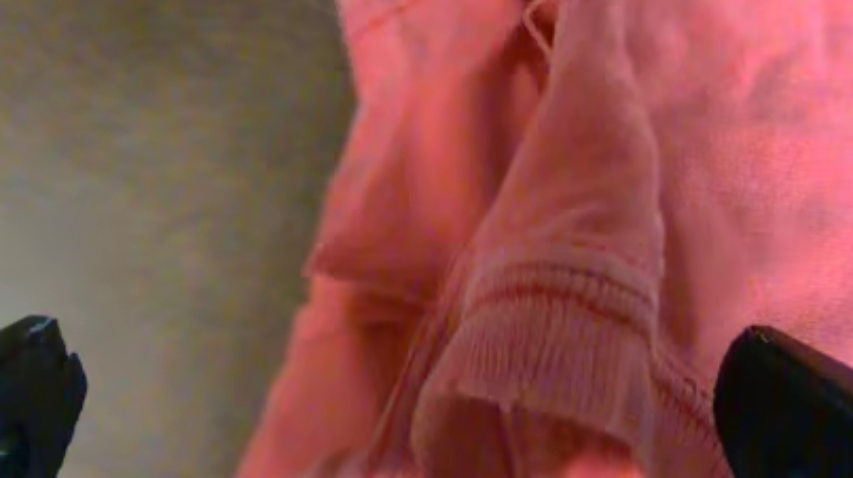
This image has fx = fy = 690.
The lateral correction needed for the red garment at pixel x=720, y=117 is to the right.
Along the tool axis, the red garment sits beyond the tool tip by 3.6 cm.
